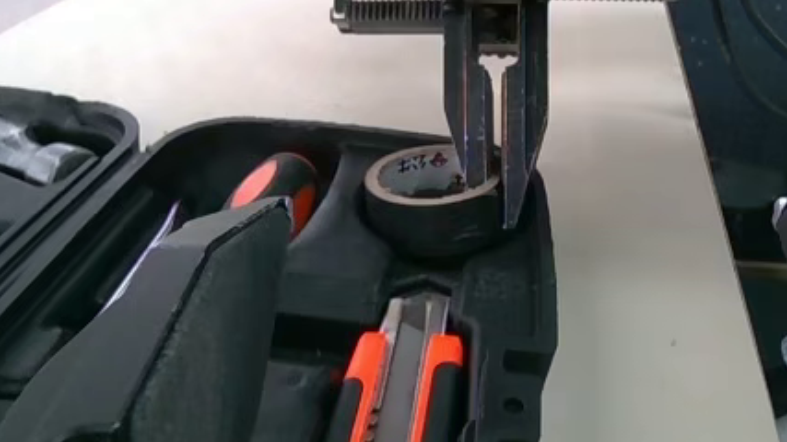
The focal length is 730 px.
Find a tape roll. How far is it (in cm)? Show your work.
Location: (422, 210)
Edge pixels: (365, 202), (500, 202)
Span in pixels = 500 - 365 = 135 px
True span ~ 4.3 cm
Distance = focal length * true span / span in pixels = 730 * 4.3 / 135 = 23.3 cm
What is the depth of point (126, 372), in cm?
6.1
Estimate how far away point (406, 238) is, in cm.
22.5
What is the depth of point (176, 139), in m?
0.262
